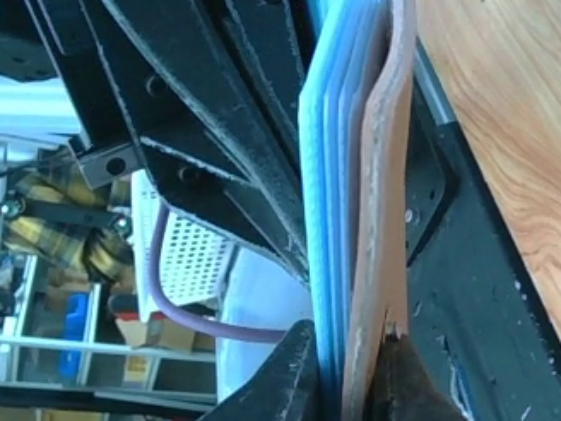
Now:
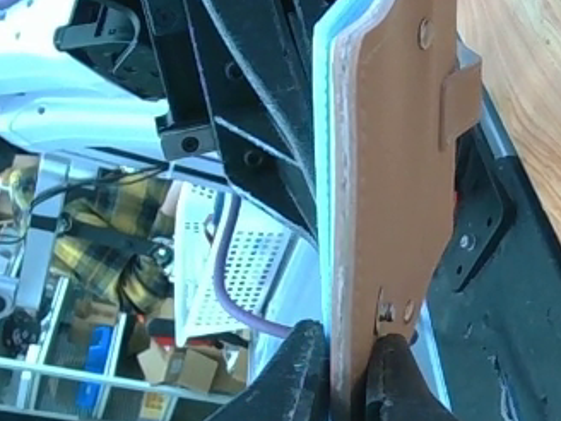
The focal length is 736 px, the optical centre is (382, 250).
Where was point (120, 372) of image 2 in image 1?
[100, 337]
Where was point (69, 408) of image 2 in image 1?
[52, 377]
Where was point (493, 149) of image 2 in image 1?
[434, 116]
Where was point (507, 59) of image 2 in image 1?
[444, 17]
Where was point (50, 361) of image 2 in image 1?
[28, 332]
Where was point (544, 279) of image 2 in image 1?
[489, 256]
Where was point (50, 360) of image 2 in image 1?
[28, 330]
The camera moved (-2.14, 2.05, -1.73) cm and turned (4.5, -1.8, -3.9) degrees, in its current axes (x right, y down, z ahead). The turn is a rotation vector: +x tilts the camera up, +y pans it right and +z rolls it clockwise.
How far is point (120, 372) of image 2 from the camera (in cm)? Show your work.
Match in image 1: (100, 337)
Lens distortion: small
Corrected for the turn = (100, 337) rotated by (-4.5, 1.8, 3.9) degrees = (116, 376)
Disparity in x = 116 − 120 = -4 px, too small to triangulate
Estimated depth ≈ 426.5 cm
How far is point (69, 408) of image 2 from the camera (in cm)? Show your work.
Match in image 1: (52, 377)
Lens distortion: small
Corrected for the turn = (52, 377) rotated by (-4.5, 1.8, 3.9) degrees = (65, 413)
Disparity in y = 413 − 408 = 5 px, too small to triangulate
Estimated depth ≈ 415.5 cm
